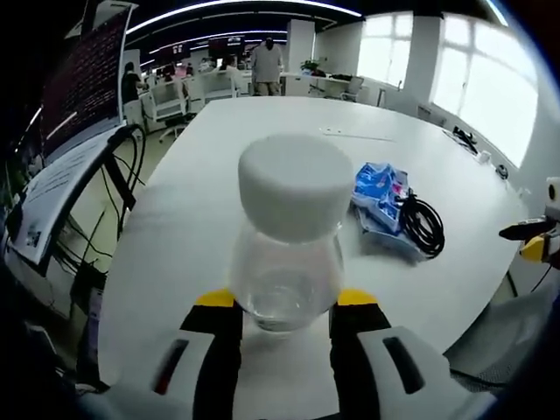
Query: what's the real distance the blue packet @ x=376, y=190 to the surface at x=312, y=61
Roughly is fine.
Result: Straight line: 3998 mm.
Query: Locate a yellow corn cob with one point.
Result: There isn't a yellow corn cob in this view.
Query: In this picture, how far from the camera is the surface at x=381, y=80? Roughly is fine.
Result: Looks like 2871 mm.
